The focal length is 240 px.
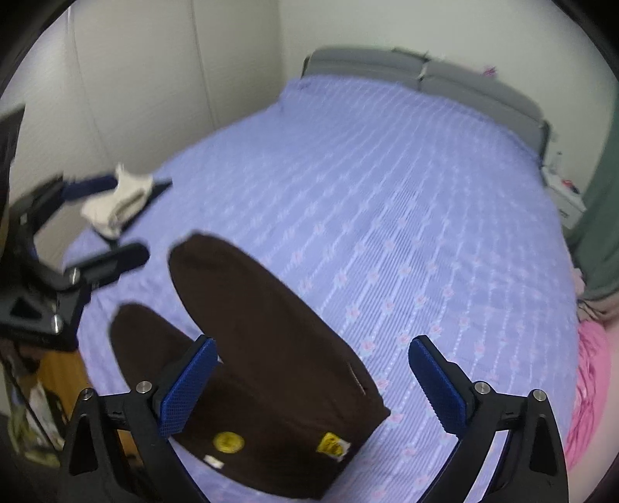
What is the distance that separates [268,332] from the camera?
0.371 meters

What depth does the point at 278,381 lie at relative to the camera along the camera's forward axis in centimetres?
32.3

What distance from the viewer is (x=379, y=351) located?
367 millimetres

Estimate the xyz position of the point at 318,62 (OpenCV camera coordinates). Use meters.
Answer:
(0.041, -1.561, 1.365)

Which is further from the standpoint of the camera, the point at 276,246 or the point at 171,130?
the point at 171,130

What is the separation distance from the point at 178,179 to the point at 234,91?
4.552 ft

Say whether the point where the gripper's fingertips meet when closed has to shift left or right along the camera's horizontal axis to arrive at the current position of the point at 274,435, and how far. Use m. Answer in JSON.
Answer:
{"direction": "left", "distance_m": 0.058}

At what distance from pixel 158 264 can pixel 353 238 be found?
465 mm

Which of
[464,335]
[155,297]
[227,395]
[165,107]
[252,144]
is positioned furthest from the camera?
[165,107]

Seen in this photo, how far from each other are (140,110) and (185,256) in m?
1.344

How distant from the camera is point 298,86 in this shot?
123.7 cm

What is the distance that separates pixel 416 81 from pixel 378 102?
1.487 ft

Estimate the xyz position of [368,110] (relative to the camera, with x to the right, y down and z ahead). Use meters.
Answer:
(0.275, -0.775, 1.007)

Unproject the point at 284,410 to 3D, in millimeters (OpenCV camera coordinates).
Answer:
(-42, 209, 294)

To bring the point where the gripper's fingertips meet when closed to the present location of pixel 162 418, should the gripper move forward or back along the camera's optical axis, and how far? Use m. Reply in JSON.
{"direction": "back", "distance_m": 0.069}

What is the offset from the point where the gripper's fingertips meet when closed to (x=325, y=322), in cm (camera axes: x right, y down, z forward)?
(1.9, 6.4, 27.1)

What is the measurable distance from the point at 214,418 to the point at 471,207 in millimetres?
790

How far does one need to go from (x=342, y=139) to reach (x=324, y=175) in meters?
0.282

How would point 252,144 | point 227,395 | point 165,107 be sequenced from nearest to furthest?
1. point 227,395
2. point 252,144
3. point 165,107

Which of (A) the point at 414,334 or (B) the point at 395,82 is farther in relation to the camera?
(B) the point at 395,82

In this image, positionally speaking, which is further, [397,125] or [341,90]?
[341,90]

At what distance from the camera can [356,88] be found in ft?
3.656

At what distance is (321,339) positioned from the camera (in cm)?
35.8

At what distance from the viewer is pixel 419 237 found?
50.7cm

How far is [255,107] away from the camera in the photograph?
5.901 ft

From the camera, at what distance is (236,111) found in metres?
1.663

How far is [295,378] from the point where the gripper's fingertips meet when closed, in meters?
0.240
